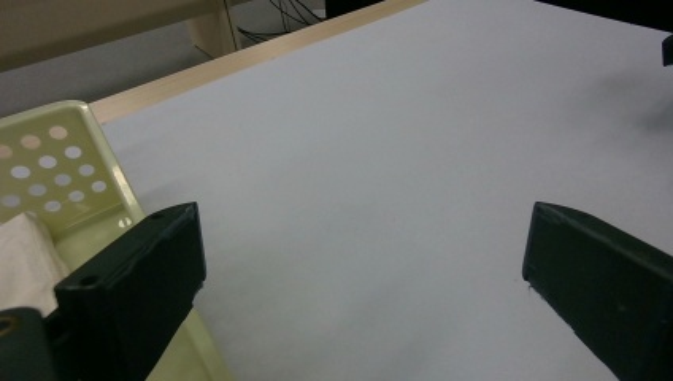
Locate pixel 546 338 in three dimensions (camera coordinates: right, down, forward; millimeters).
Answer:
(114, 80, 184)

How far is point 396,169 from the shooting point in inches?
11.05

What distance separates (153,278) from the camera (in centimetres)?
7.0

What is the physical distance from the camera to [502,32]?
0.452 meters

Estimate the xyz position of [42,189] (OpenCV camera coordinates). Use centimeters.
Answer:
(-19.9, -0.1, 23.1)

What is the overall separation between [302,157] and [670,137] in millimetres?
316

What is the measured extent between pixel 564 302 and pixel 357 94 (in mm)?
311

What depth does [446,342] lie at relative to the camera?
0.185m

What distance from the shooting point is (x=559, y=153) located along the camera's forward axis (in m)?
0.286

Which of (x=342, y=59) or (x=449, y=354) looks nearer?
(x=449, y=354)

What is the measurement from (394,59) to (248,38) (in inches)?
74.27

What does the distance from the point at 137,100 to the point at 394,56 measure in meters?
0.315

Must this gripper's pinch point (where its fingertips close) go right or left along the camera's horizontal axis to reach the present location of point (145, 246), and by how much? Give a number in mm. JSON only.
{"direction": "left", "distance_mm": 48}

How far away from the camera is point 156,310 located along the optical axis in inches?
2.78

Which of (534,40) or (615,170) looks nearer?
(615,170)

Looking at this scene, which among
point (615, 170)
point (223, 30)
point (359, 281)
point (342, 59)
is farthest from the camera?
point (223, 30)

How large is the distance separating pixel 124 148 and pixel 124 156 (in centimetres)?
1.3

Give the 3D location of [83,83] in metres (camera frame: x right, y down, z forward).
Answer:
(-1.381, -0.590, 1.870)

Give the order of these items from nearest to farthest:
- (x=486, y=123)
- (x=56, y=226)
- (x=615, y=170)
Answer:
(x=56, y=226) → (x=615, y=170) → (x=486, y=123)

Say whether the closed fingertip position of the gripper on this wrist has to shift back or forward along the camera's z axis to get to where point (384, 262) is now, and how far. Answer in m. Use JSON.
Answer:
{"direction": "forward", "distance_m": 0.107}

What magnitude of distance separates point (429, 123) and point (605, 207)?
15.1 centimetres

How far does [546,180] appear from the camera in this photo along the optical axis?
0.265 m

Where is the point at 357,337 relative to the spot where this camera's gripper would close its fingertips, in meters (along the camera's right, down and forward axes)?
(0.003, 0.073, 0.076)

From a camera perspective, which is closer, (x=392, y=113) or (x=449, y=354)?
(x=449, y=354)

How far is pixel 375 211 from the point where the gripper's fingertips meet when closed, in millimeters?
138

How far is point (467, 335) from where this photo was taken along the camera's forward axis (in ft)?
0.614

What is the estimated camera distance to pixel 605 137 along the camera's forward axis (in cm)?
29.7
